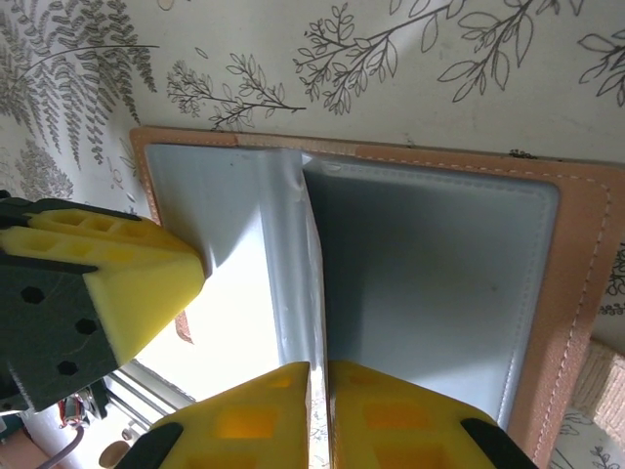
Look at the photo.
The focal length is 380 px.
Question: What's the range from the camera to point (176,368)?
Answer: 225 millimeters

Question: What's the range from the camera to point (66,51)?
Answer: 162 millimeters

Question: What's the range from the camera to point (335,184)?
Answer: 110 millimeters

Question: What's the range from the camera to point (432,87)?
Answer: 87 millimeters

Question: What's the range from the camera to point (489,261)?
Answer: 94 millimeters

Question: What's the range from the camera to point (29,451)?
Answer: 660 millimeters

